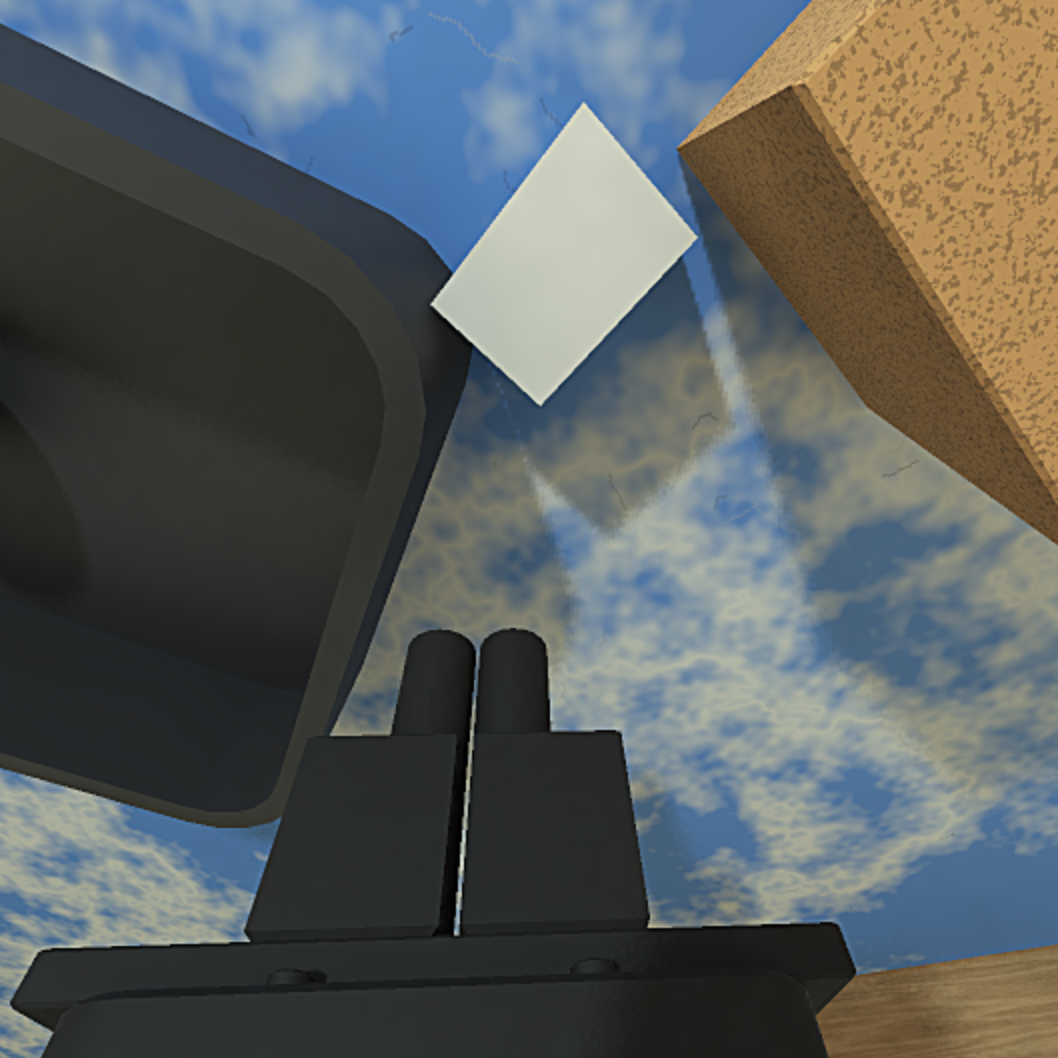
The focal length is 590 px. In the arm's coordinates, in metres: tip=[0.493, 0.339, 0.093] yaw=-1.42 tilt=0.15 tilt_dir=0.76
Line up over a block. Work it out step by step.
Block: pixel (565, 259)
Going straight down, the gripper lands at: (511, 507)
Offset right in the image ≈ 0.015 m
Offset up in the image ≈ 0.068 m
Image right, in the arm's axes = (cos(yaw), sin(yaw)) = (cos(-1.42), sin(-1.42)) = (0.150, -0.989)
Image up, in the arm's axes = (-sin(yaw), cos(yaw)) = (0.989, 0.150)
Move = offset right × image right + offset up × image up = 0.015 × (0.150, -0.989) + 0.068 × (0.989, 0.150) = (0.070, -0.005) m
New position = tip + move = (0.493, 0.339) + (0.070, -0.005) = (0.563, 0.334) m
Length of the move = √(0.070² + (-0.005)²) = 0.070 m
Already lined up (within 0.02 m)? 0.070 ≥ 0.02, so no
